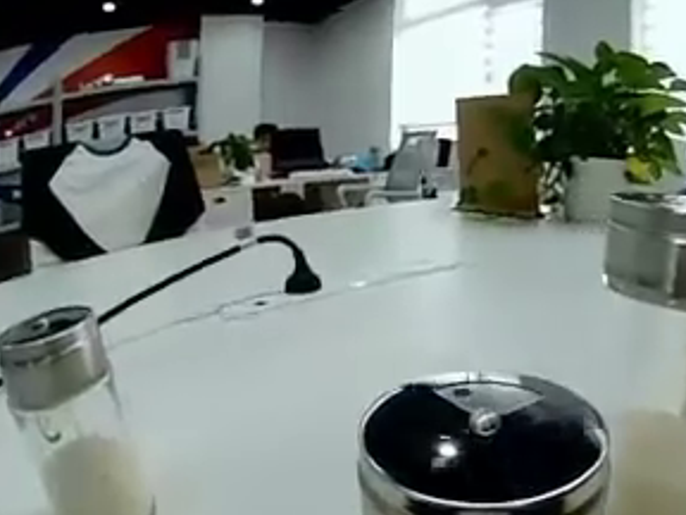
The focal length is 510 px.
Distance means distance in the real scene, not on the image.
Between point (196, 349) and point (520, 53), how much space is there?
10.498ft

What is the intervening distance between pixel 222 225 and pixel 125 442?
2.655 metres

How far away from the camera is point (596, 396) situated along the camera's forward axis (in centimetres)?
23.9

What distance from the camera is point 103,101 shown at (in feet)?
14.161

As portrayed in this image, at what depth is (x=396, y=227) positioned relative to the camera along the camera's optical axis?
86.0 centimetres

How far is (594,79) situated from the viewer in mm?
821

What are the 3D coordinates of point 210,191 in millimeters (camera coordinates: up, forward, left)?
(377, 2732, 750)

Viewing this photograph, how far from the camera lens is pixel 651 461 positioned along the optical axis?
10.8 centimetres

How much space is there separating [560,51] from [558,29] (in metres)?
0.146

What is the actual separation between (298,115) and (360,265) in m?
5.059

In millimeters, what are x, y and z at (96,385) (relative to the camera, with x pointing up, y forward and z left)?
(-40, 162, 92)

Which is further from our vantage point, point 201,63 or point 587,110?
point 201,63

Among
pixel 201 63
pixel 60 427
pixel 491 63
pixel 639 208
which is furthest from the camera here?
pixel 201 63

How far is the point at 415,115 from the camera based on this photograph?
4.002 meters

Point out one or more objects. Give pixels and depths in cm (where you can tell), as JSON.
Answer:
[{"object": "potted plant", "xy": [601, 127], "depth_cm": 80.1}, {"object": "black cable", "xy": [158, 284]}]

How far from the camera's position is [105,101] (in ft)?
14.206

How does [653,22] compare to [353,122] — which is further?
[353,122]

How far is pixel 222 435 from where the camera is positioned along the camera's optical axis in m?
0.245
